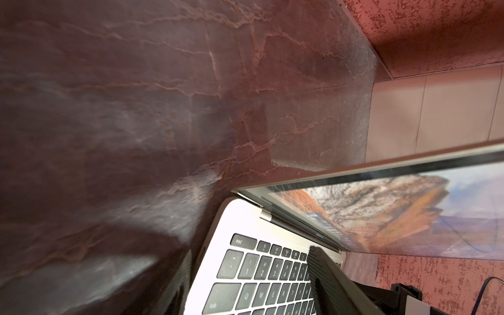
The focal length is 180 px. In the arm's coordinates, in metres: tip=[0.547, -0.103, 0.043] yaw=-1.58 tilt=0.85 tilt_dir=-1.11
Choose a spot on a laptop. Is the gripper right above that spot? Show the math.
Laptop: pixel (415, 205)
Going straight down, the gripper lands at: (228, 242)
Error right in the picture ≈ 0.076 m
Error up in the picture ≈ 0.023 m
Picture right, in the arm's axes = (cos(yaw), sin(yaw)) = (cos(-1.58), sin(-1.58)) = (-0.009, -1.000)
Picture up, in the arm's axes = (-sin(yaw), cos(yaw)) = (1.000, -0.009)
Move = error right * picture right + error up * picture up = 0.076 * (-0.009, -1.000) + 0.023 * (1.000, -0.009) = (0.022, -0.076) m
New position = tip + move = (0.547, -0.103) + (0.022, -0.076) = (0.569, -0.179) m
Length of the move = sqrt(0.022^2 + (-0.076)^2) = 0.079 m
Lined up (within 0.02 m)? 0.079 >= 0.02, so no
